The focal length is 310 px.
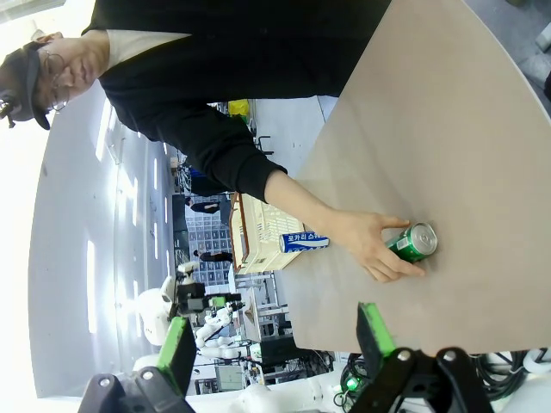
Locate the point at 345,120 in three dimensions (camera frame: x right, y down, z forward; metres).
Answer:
(0.159, -0.219, 0.704)

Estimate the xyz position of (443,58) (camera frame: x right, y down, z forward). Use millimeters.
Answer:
(250, -233, 382)

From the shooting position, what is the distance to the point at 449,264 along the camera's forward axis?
0.424 m

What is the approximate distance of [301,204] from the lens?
1.805 feet

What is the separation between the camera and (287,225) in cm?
103.6

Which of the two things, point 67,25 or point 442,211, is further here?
point 67,25

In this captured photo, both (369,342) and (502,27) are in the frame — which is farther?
(502,27)

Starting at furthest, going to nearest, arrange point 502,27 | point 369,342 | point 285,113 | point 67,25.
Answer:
point 285,113, point 67,25, point 502,27, point 369,342

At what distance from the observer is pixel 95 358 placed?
111.10 inches

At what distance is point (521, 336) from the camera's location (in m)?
0.284

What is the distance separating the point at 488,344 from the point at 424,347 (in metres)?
0.154

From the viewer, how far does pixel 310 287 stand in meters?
1.033

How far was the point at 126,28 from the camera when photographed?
0.509 metres

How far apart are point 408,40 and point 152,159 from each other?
568.0 centimetres

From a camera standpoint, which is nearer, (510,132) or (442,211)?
(510,132)

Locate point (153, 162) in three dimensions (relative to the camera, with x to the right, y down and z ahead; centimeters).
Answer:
(-236.4, -96.1, 549.3)

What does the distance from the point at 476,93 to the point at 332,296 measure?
66.4cm

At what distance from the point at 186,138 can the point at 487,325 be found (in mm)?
649

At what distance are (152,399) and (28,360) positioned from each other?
2.797 meters

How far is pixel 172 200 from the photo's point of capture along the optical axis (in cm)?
570.4

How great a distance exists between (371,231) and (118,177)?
4407 millimetres

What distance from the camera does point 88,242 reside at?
3.148 metres

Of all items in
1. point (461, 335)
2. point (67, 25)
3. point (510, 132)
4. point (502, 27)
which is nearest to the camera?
point (510, 132)
